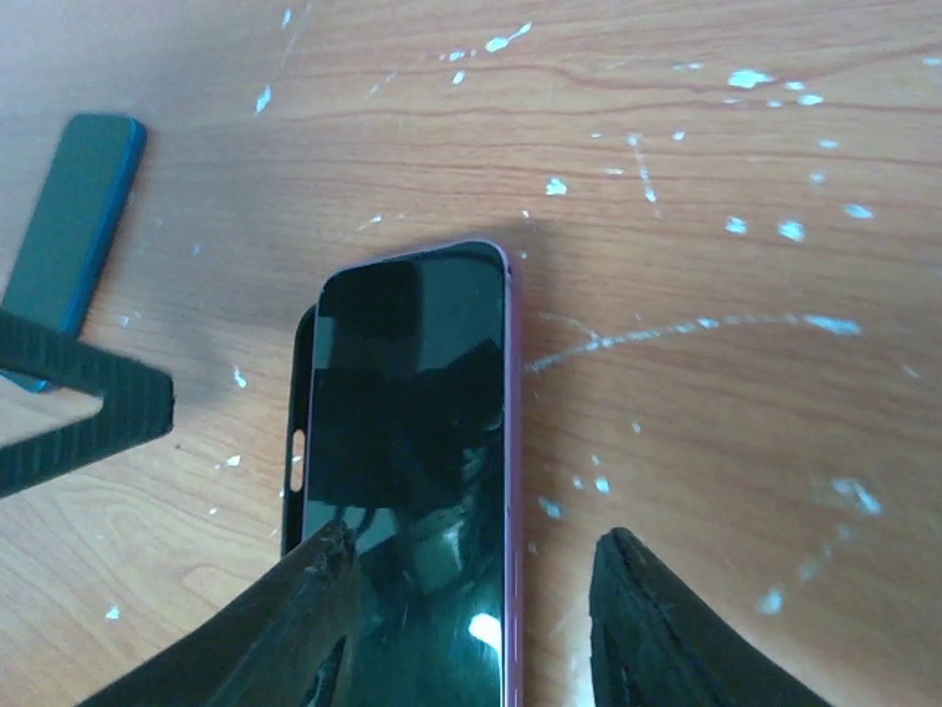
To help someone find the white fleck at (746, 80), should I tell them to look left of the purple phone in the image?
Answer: no
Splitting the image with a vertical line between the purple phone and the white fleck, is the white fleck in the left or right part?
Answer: right
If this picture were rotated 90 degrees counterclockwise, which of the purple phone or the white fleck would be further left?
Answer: the white fleck
